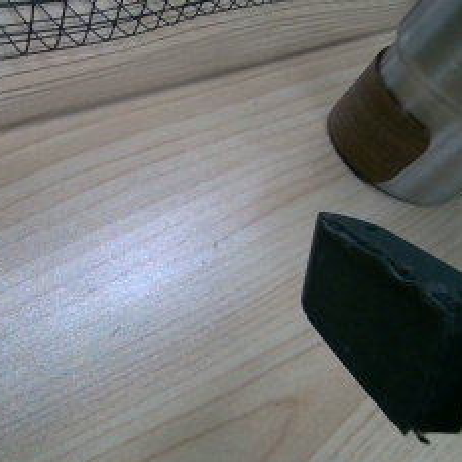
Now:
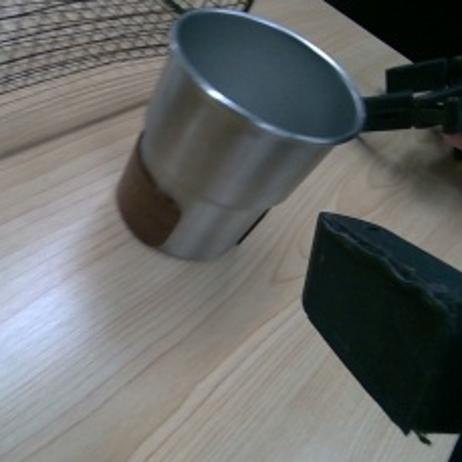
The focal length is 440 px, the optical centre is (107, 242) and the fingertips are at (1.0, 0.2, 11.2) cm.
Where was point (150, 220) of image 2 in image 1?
[380, 150]
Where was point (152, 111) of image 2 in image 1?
[433, 7]
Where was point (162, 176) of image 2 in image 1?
[415, 92]
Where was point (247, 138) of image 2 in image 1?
out of view
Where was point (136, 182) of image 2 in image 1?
[371, 106]
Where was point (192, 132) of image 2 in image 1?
out of view
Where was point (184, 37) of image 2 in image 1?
out of view
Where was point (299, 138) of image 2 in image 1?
out of view
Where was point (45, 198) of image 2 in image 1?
[258, 121]
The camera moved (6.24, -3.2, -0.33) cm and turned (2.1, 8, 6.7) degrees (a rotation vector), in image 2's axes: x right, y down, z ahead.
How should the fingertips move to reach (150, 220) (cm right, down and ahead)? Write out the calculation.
In image 1: (380, 150)
Lens distortion: small
With the camera's turn undone = (380, 150) rotated by (-2.1, -8, -6.7) degrees = (289, 147)
Shift in x = 289 - 150 = 139 px
Pixels from centre = 289 - 107 = 182 px
Depth = (focal length * move right - pixels from centre * move ahead) / shift = (440 * 6.24 - 182 * (-0.33)) / 139 = (2745.6 - (-60.06)) / 139 = 2805.66 / 139 = 20.2 cm
Right of the camera = (x - centre x) * depth / focal length = (150 - 107) * 20.2 / 440 = 2.0 cm
Down from the camera = (y - centre y) * depth / focal length = (220 - 242) * 20.2 / 440 = -1.0 cm
Offset = (right, down, depth) - fingertips = (2.0, -1.0, 20.2) - (1.0, 0.2, 11.2) = (1.0, -1.2, 9.0) cm
Between the fingers? no
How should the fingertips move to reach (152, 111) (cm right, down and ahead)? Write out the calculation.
In image 1: (433, 7)
Lens distortion: small
With the camera's turn undone = (433, 7) rotated by (-2.1, -8, -6.7) degrees = (317, 16)
Shift in x = 317 - 152 = 165 px
Pixels from centre = 317 - 107 = 210 px
Depth = (focal length * move right - pixels from centre * move ahead) / shift = (440 * 6.24 - 210 * (-0.33)) / 165 = (2745.6 - (-69.3)) / 165 = 2814.9 / 165 = 17.1 cm
Right of the camera = (x - centre x) * depth / focal length = (152 - 107) * 17.1 / 440 = 1.7 cm
Down from the camera = (y - centre y) * depth / focal length = (111 - 242) * 17.1 / 440 = -5.1 cm
Offset = (right, down, depth) - fingertips = (1.7, -5.1, 17.1) - (1.0, 0.2, 11.2) = (0.7, -5.3, 5.9) cm
Between the fingers? no
